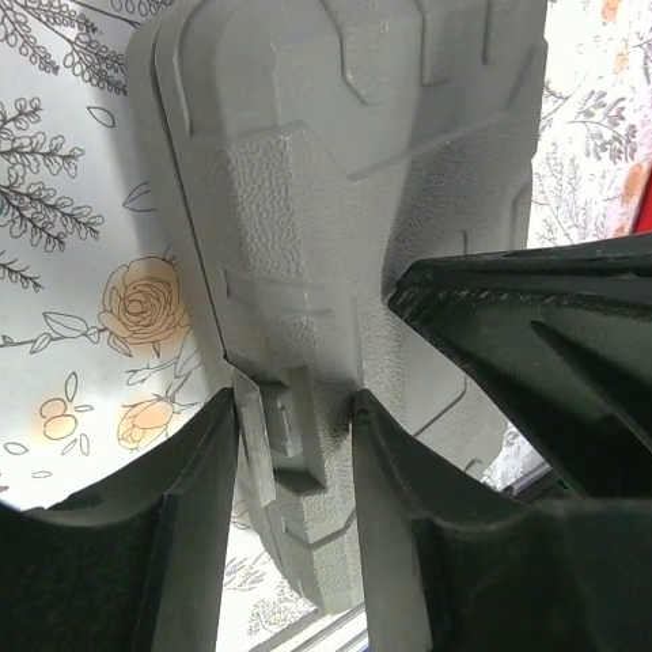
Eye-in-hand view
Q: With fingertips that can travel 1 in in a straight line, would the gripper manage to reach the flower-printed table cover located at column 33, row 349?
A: no
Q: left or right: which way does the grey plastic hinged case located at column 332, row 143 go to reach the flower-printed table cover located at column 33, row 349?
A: left
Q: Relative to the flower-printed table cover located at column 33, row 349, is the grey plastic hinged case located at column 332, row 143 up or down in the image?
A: up
